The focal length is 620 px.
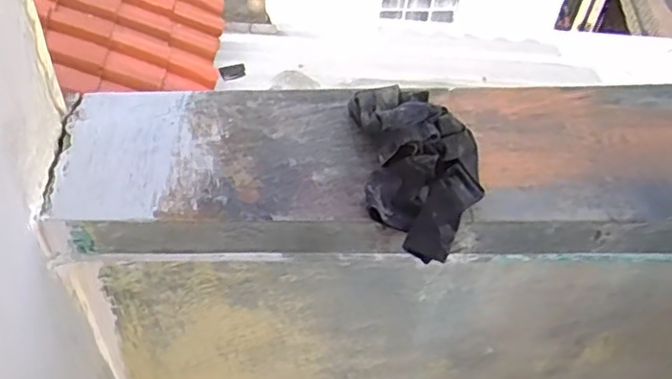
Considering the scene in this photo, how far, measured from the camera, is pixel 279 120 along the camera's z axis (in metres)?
0.810

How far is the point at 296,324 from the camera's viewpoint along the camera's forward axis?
0.984 m

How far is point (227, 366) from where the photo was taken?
42.64 inches

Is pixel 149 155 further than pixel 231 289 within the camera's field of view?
No

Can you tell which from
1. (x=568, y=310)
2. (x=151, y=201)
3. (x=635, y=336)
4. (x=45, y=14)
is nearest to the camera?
(x=151, y=201)

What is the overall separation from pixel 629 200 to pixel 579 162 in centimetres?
6.4

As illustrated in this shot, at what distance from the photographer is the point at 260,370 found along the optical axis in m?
1.109

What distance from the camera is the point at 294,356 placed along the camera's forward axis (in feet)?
3.525

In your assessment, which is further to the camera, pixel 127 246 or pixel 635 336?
pixel 635 336

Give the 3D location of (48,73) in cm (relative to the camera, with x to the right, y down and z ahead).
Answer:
(-34.8, -14.0, 70.3)

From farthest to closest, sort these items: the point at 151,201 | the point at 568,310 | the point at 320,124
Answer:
1. the point at 568,310
2. the point at 320,124
3. the point at 151,201

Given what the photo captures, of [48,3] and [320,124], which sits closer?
[320,124]

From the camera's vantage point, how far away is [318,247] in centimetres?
75.8

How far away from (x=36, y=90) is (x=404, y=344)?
0.696 metres

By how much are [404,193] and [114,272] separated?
0.409 m

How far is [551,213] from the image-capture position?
745 mm

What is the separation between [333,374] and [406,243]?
0.509 meters

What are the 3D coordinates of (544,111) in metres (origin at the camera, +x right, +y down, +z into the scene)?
(0.266, -0.105, 0.867)

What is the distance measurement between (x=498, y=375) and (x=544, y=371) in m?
0.082

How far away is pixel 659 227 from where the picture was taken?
78.0 cm

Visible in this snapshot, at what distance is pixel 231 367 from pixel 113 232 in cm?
47.0

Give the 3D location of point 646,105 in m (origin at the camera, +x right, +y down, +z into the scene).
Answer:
(0.393, -0.113, 0.877)

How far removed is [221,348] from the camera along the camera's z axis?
1.030 metres
